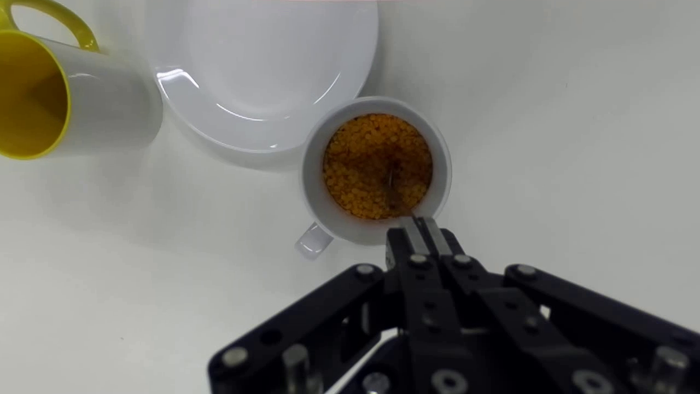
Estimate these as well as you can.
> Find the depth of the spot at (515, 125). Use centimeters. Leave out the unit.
29.2
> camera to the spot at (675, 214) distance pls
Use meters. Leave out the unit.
0.286
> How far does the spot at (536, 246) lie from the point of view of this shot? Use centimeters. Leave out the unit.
30.4
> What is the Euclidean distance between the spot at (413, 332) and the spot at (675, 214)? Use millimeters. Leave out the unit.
313
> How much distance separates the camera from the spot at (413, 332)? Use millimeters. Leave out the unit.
84
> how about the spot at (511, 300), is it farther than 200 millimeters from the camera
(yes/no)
no
